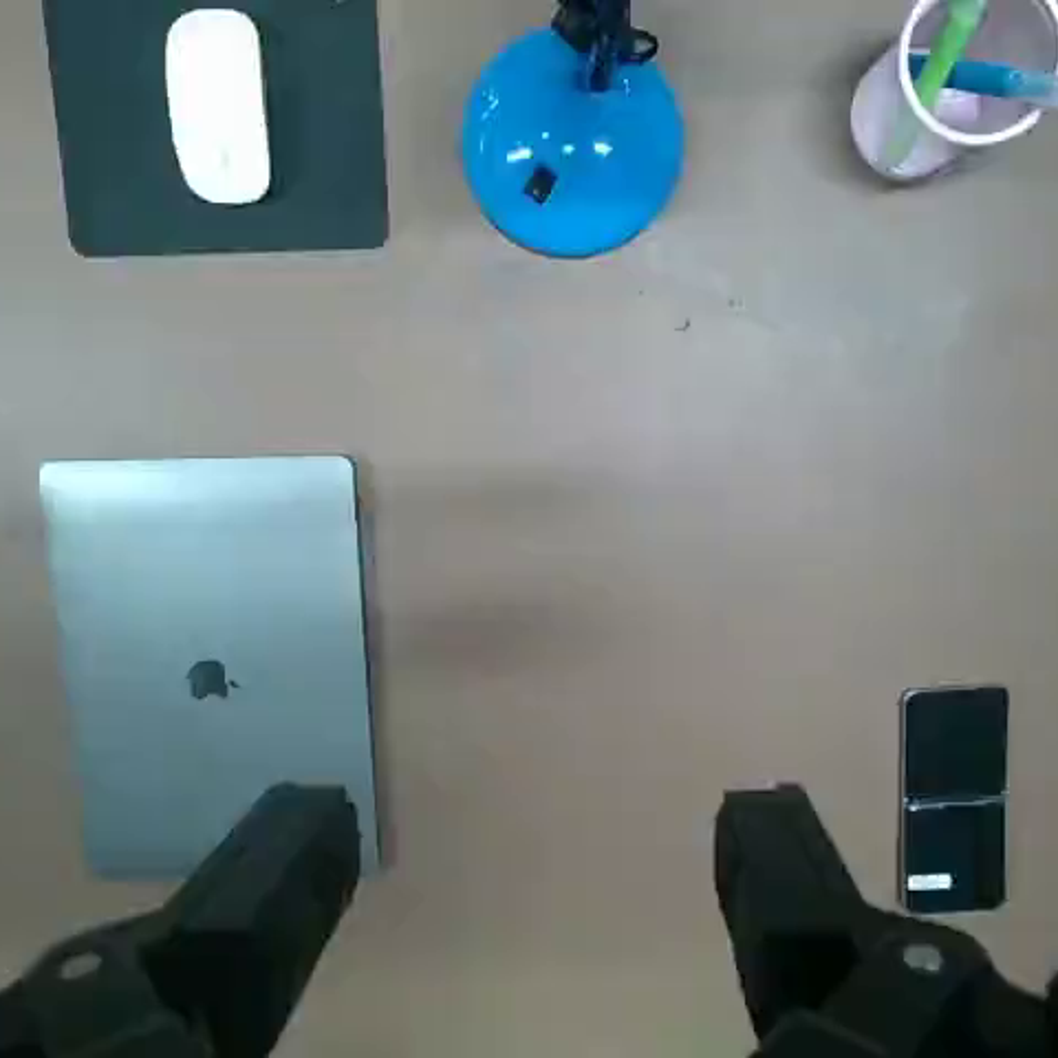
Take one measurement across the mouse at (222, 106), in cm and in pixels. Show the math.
Actual size ~ 6.0 cm
Opposite edges: (169, 110), (266, 103)
Size in pixels = sqrt((266 - 169)**2 + (110 - 103)**2) = 97 px
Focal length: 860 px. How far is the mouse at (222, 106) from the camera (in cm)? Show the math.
Distance = focal length * actual size / size in pixels = 860 * 6.0 / 97 = 53.2 cm
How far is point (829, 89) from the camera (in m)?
0.538
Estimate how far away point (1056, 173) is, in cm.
54.5
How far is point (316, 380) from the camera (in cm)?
56.5
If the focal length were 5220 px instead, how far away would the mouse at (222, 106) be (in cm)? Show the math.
Distance = focal length * actual size / size in pixels = 5220 * 6.0 / 97 = 322.9 cm
